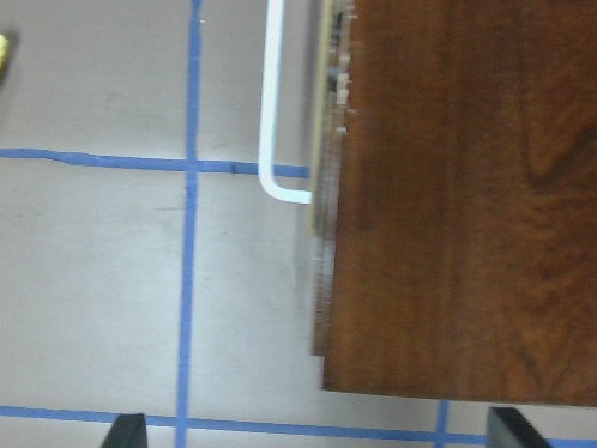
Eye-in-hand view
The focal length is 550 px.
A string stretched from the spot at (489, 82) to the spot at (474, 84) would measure 8 millimeters.
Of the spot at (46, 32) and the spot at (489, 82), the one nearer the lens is the spot at (489, 82).
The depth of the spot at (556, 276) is 305 millimeters.
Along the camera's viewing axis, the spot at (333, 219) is 297 millimeters out.
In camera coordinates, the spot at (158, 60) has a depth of 461 millimeters.
